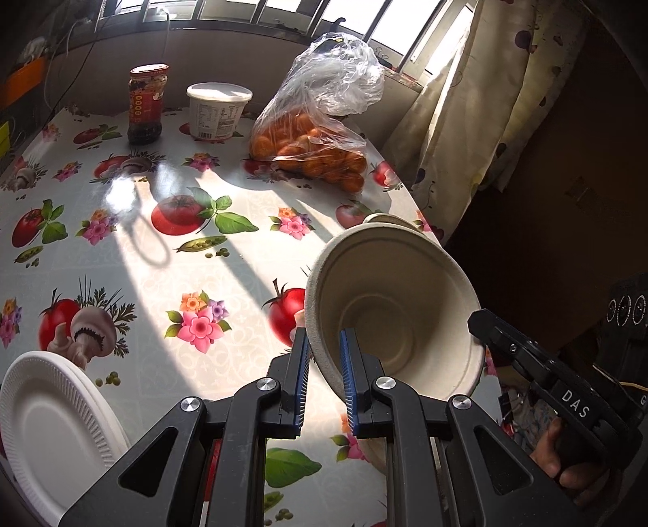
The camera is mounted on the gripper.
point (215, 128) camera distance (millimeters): 343
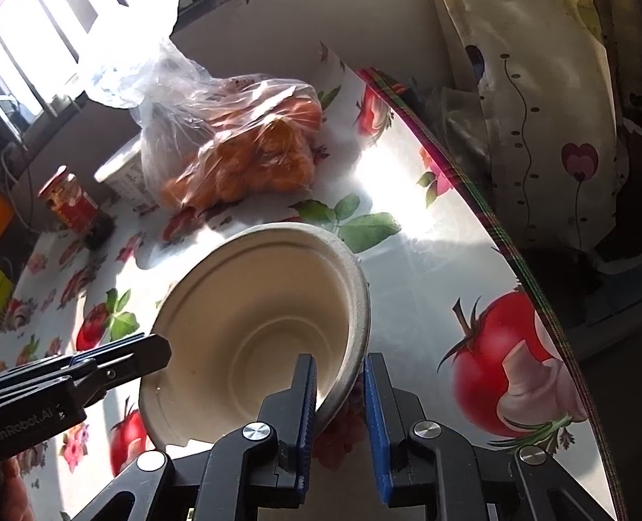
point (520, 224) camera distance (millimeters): 353
